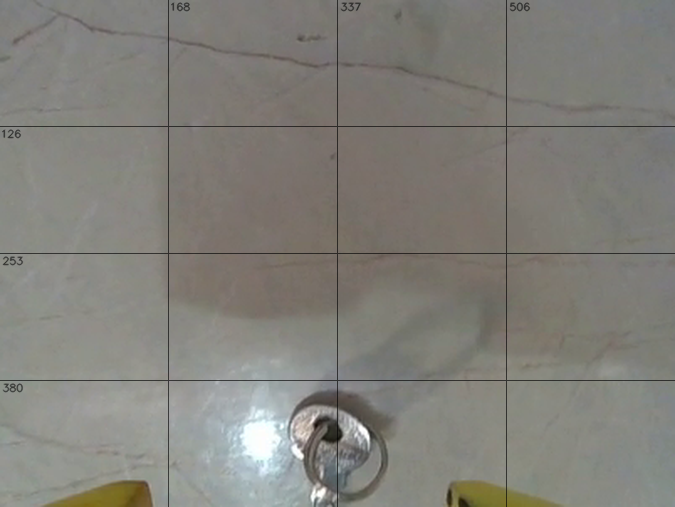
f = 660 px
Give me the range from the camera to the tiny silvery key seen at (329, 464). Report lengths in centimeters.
12.6
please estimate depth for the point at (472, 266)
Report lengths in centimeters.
11.4
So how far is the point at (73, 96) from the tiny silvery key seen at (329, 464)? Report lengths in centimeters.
8.2
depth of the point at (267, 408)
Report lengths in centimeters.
12.4
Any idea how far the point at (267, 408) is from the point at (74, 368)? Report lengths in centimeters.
3.9
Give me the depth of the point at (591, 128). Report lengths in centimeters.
10.6
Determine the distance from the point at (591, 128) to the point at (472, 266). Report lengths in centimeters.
2.8
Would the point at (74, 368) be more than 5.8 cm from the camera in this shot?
Yep.
